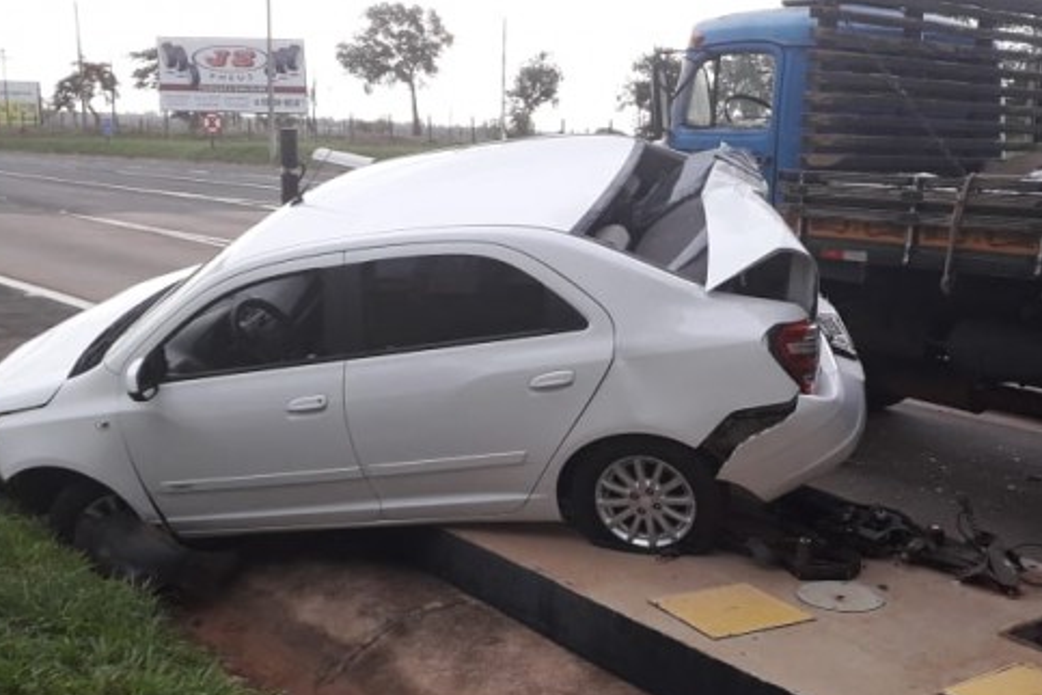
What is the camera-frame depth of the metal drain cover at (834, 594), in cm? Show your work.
Edge pixels: (795, 595), (885, 598)
Real size across the view ≈ 33.7 cm
Size in the image = √((885 - 795)² + (598 - 595)²) = 90 px
Focal length ≈ 1300 px
Distance = focal length · real size / size in the image = 1300 · 33.7 / 90 = 486.8 cm
